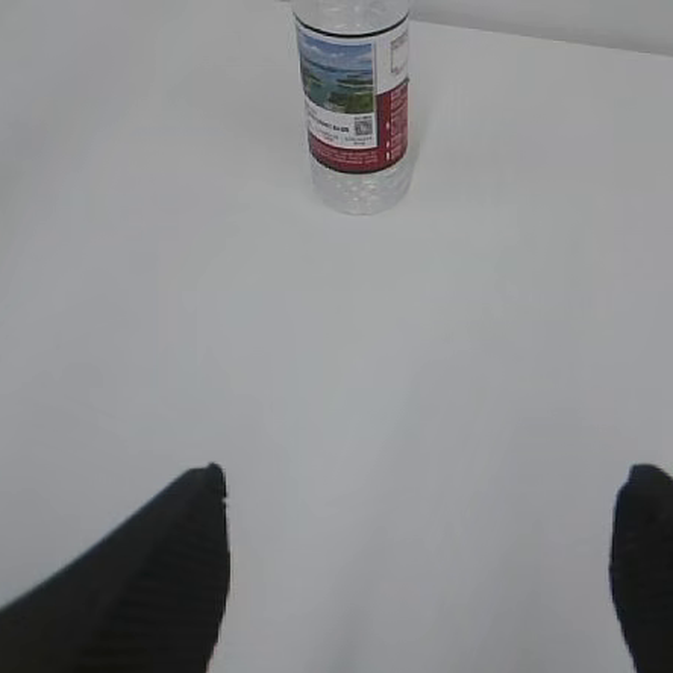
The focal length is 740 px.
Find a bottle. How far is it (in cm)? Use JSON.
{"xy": [353, 41], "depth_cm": 38.7}
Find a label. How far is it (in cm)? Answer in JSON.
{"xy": [353, 75], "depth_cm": 40.2}
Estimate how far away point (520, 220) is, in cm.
48.7
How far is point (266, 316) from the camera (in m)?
0.429
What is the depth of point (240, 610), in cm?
32.4
